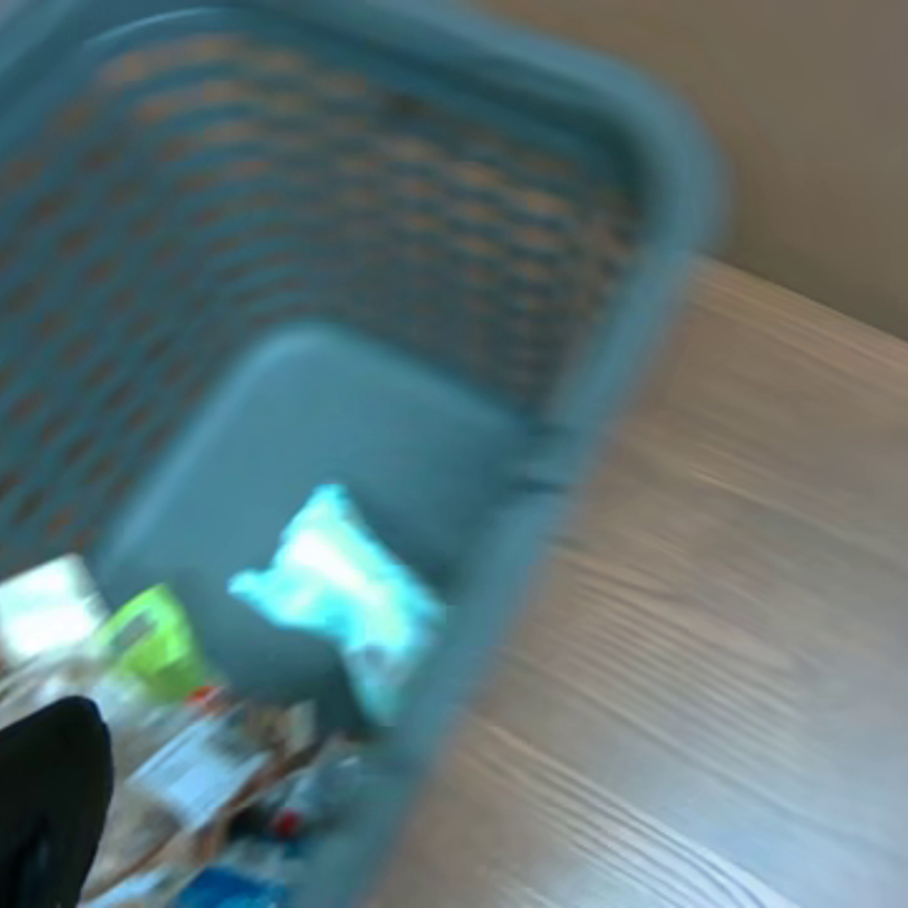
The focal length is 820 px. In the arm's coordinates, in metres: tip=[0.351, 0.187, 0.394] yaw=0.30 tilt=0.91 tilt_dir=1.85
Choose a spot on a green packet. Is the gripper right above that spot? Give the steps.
Green packet: pixel (150, 639)
Going straight down, the gripper lands at: (503, 834)
Gap right in the picture ≈ -0.193 m
Gap up in the picture ≈ 0.092 m
Picture right, in the arm's axes = (cos(yaw), sin(yaw)) = (cos(0.30), sin(0.30)) = (0.955, 0.296)
Picture up, in the arm's axes = (-sin(yaw), cos(yaw)) = (-0.296, 0.955)
Move = gap right · picture right + gap up · picture up = -0.193 · (0.955, 0.296) + 0.092 · (-0.296, 0.955) = (-0.212, 0.031) m
New position = tip + move = (0.351, 0.187) + (-0.212, 0.031) = (0.139, 0.218) m
Length of the move = √((-0.212)² + 0.031²) = 0.214 m
Lined up (within 0.02 m)? 0.214 ≥ 0.02, so no
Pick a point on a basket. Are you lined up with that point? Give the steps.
Basket: pixel (228, 253)
Going straight down, the gripper lands at: (503, 834)
Gap right in the picture ≈ -0.170 m
Gap up in the picture ≈ 0.305 m
Picture right, in the arm's axes = (cos(yaw), sin(yaw)) = (cos(0.30), sin(0.30)) = (0.955, 0.296)
Picture up, in the arm's axes = (-sin(yaw), cos(yaw)) = (-0.296, 0.955)
Move = gap right · picture right + gap up · picture up = -0.170 · (0.955, 0.296) + 0.305 · (-0.296, 0.955) = (-0.253, 0.241) m
New position = tip + move = (0.351, 0.187) + (-0.253, 0.241) = (0.098, 0.428) m
Length of the move = √((-0.253)² + 0.241²) = 0.349 m
Lined up (within 0.02 m)? 0.349 ≥ 0.02, so no
